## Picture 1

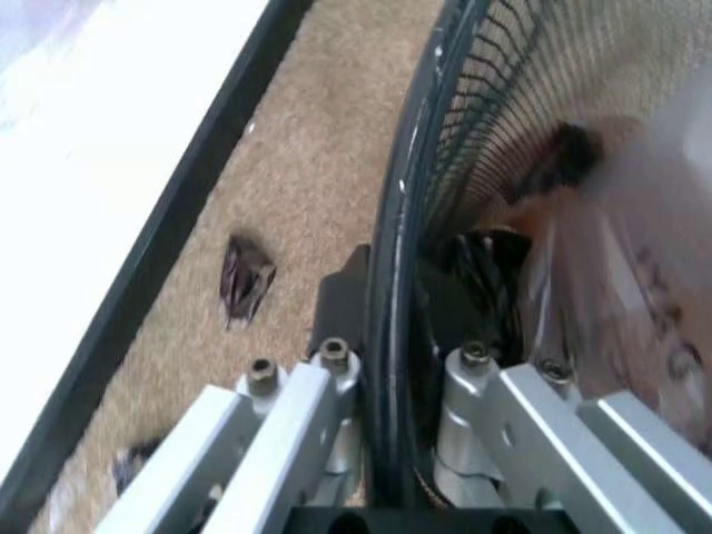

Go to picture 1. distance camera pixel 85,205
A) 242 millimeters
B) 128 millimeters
A

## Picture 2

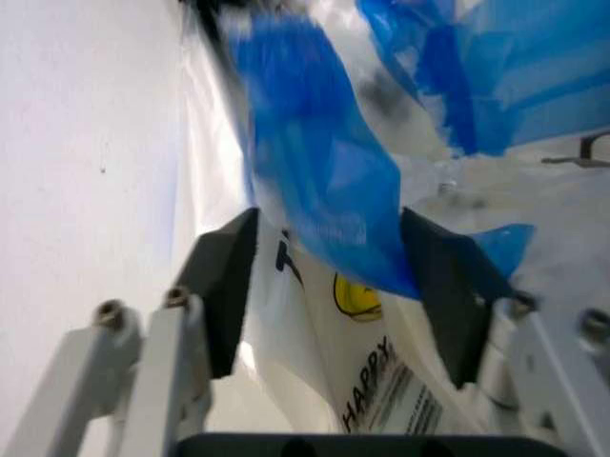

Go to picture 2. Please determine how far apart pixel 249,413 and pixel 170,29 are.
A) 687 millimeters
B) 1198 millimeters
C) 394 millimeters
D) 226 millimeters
D

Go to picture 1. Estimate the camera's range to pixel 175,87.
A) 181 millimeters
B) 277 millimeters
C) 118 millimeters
B

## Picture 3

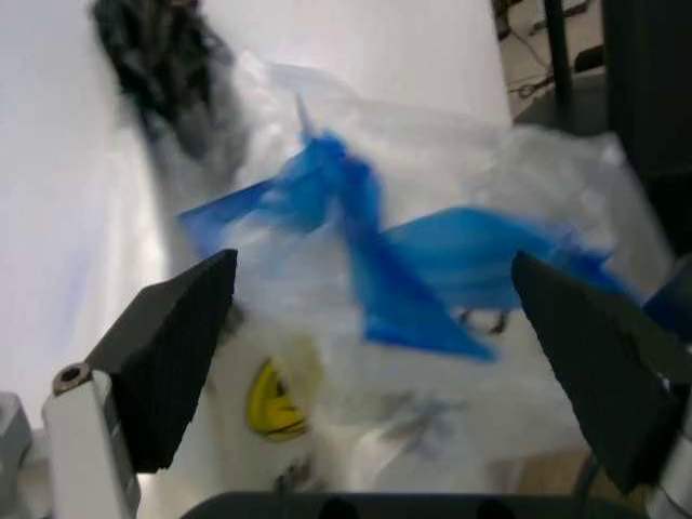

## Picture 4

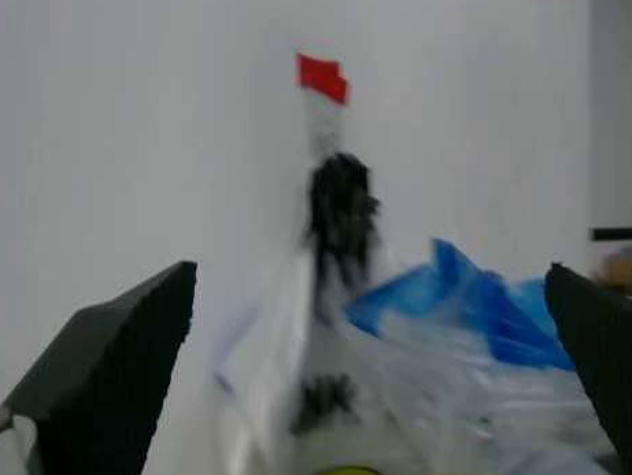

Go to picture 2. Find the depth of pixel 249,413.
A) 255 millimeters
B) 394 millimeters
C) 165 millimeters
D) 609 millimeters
A

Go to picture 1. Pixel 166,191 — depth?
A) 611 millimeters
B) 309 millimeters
B

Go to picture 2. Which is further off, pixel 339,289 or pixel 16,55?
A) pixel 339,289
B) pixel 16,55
A

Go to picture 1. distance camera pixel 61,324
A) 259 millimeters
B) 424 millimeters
A

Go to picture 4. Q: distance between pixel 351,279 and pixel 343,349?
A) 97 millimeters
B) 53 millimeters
B

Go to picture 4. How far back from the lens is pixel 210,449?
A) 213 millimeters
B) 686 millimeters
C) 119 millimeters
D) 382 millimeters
D

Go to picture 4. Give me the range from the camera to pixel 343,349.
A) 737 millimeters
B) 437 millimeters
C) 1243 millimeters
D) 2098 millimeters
B

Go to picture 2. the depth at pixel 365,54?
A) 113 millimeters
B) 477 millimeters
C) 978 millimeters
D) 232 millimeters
D

